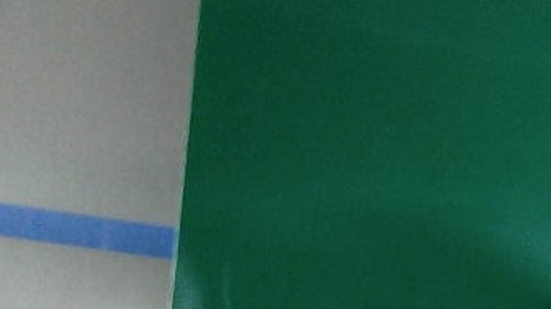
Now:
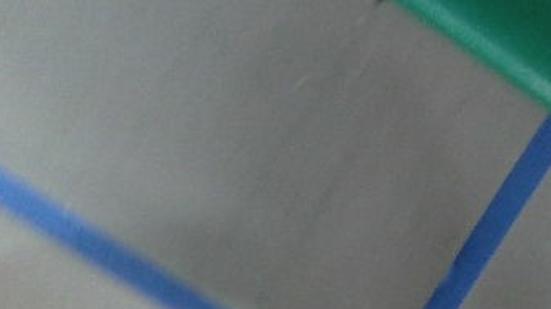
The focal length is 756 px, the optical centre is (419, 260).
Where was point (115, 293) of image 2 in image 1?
out of view
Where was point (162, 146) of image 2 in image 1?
out of view
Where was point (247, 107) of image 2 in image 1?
out of view
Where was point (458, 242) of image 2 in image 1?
out of view
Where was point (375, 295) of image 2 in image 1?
out of view
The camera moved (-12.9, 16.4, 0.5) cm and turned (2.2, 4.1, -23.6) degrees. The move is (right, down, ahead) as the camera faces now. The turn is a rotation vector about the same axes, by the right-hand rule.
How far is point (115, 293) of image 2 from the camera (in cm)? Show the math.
Match in image 1: out of view, so can't triangulate
Estimated depth ≈ 24.2 cm
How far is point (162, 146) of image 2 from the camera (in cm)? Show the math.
Match in image 1: out of view, so can't triangulate
Estimated depth ≈ 23.7 cm
